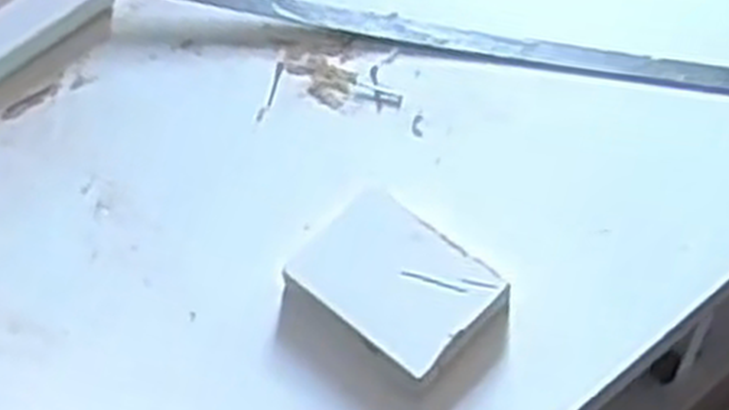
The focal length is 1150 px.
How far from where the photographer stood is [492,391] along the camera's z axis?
652mm

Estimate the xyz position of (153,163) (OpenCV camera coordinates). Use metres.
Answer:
(-0.140, -0.027, 0.763)

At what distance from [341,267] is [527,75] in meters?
0.200

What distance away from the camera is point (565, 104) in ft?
2.508

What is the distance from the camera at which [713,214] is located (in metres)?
0.708

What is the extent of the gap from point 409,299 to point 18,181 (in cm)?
28.2

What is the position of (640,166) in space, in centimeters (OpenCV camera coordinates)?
(17.5, -2.4, 73.2)

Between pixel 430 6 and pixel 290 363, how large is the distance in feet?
0.962

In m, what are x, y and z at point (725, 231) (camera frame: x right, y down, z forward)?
(0.218, 0.016, 0.698)

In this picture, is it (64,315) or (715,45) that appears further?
(715,45)

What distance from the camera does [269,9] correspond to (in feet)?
2.708

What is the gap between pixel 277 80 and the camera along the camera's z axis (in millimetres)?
794

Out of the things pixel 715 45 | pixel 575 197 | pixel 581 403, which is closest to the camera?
pixel 581 403

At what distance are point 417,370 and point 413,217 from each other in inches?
3.83

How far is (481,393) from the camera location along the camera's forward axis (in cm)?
65.2

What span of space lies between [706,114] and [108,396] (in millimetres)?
419

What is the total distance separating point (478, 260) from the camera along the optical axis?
67.8cm

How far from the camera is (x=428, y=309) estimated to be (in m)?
0.664

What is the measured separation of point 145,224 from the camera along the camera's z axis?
738mm

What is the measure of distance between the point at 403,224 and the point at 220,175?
0.137 m

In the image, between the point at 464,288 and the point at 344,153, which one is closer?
the point at 464,288

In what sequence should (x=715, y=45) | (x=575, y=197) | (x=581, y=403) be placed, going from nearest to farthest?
(x=581, y=403) < (x=575, y=197) < (x=715, y=45)
